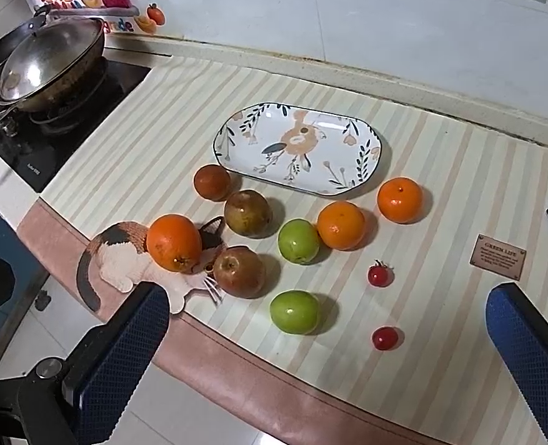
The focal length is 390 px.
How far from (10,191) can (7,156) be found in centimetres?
14.7

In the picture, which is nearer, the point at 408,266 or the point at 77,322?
the point at 408,266

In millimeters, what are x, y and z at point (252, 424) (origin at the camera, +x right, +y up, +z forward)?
(-33, -248, 429)

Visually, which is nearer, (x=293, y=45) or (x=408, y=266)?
(x=408, y=266)

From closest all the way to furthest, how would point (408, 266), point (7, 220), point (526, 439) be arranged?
point (526, 439) < point (408, 266) < point (7, 220)

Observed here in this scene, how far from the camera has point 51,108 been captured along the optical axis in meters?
0.757

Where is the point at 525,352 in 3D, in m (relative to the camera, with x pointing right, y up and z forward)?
(0.064, -0.037, 0.082)

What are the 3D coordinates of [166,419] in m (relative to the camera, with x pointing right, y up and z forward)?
(-0.392, -0.693, 1.197)

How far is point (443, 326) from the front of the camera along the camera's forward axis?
43.1cm

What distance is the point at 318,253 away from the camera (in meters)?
0.523

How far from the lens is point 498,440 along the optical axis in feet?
1.114

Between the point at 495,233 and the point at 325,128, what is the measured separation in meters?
0.321

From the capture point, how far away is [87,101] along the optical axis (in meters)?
0.794

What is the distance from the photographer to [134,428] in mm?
1194

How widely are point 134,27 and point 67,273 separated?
664mm

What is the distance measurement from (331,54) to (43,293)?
1.658m

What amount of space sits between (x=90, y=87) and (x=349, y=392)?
0.803 meters

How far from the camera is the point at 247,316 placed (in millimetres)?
499

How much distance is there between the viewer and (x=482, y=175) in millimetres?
523

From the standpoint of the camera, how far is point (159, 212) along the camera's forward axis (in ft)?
2.045

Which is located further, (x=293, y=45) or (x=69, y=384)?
(x=293, y=45)

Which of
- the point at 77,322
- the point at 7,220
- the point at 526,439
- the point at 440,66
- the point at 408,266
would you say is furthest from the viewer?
the point at 77,322

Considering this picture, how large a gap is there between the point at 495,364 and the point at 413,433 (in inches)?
5.03
